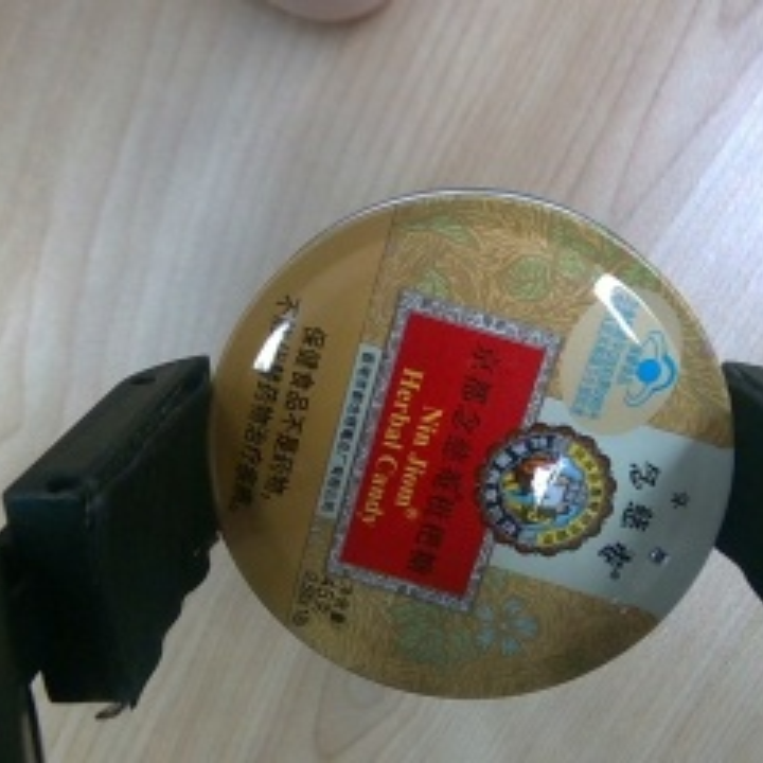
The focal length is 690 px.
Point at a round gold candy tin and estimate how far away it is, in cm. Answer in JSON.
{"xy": [475, 437], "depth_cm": 8.6}
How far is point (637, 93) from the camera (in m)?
0.16
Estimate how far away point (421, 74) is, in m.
0.17
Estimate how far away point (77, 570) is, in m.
0.07
